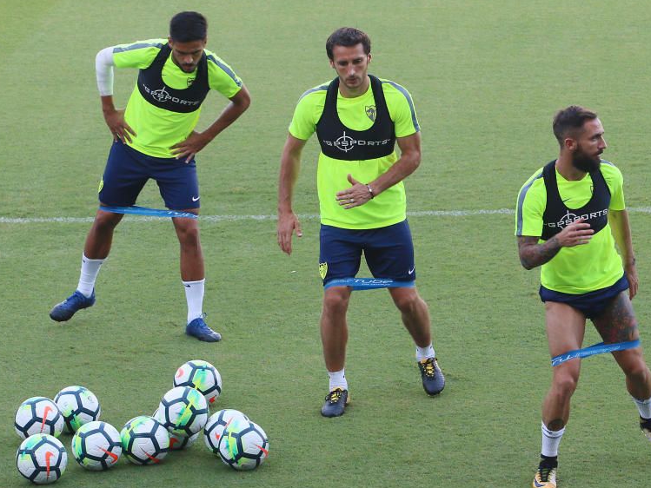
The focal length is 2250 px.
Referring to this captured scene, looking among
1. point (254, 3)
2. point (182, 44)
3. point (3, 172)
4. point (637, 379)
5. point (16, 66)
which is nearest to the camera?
point (637, 379)

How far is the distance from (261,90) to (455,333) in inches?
472

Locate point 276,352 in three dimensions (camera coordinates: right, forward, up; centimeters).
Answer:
(-33, 1504, -73)

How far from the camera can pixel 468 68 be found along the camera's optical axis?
92.2ft

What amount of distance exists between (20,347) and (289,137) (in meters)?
2.98

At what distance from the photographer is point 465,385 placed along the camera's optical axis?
1393 cm

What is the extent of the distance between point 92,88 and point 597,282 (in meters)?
16.7

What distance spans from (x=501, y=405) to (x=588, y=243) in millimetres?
2332

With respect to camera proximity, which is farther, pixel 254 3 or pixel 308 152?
pixel 254 3

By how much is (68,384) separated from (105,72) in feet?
8.85

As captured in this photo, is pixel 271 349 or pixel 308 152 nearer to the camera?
pixel 271 349

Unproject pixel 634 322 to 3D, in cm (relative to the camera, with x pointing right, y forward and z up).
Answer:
(158, 1152, -40)

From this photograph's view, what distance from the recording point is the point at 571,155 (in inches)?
437

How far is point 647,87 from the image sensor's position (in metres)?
26.2

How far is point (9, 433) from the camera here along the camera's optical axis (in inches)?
506

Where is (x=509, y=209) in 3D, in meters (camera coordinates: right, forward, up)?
(1.62, 19.74, 0.30)

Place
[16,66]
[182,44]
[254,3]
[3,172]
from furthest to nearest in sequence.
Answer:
[254,3], [16,66], [3,172], [182,44]

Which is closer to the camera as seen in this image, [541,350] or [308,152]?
[541,350]

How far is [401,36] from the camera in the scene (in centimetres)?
3085

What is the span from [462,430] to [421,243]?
588cm

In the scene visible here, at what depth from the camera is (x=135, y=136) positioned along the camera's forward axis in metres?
15.7

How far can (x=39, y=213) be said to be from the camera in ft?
66.1

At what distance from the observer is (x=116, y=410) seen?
13435 millimetres
